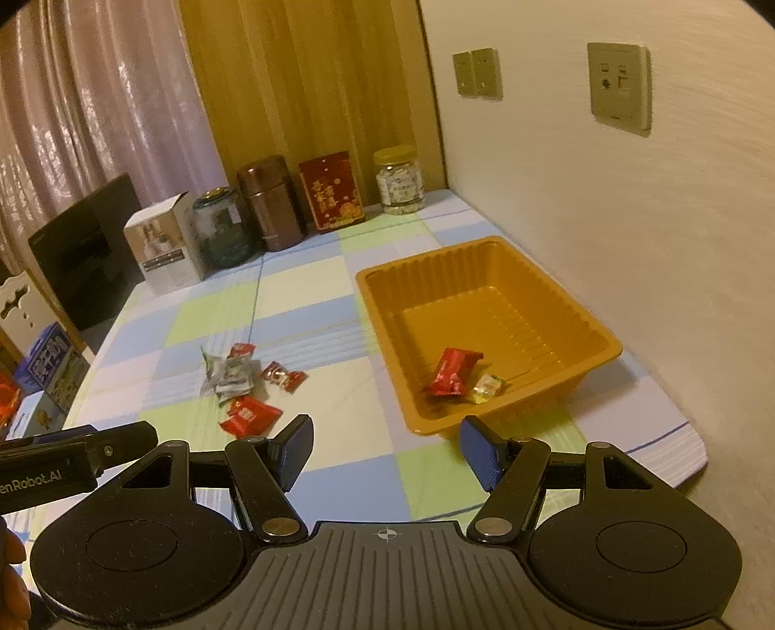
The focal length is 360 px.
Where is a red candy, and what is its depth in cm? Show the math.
Pixel: (453, 370)
Edge pixels: (437, 365), (467, 378)
Span in the image = √((467 − 437)² + (378 − 365)²) = 33 px
Actual span ≈ 3.5 cm
Distance from the camera = focal length × actual span ÷ span in the image = 360 × 3.5 ÷ 33 = 38.2 cm
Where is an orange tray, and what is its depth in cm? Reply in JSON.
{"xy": [480, 296], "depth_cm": 49.0}
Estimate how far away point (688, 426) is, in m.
0.265
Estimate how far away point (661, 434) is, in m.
0.271
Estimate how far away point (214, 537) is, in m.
0.051
